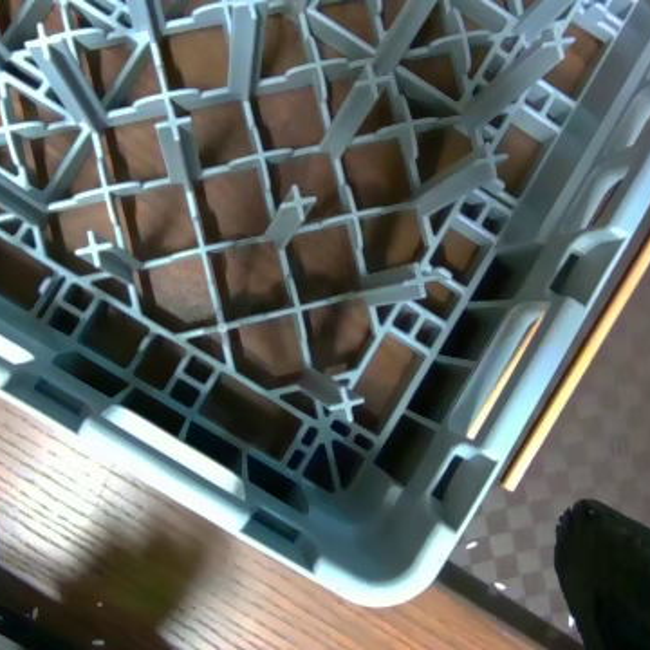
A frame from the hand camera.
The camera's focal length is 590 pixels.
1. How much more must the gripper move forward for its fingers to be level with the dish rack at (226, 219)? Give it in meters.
About 0.221 m.
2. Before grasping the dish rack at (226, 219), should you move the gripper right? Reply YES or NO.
NO.
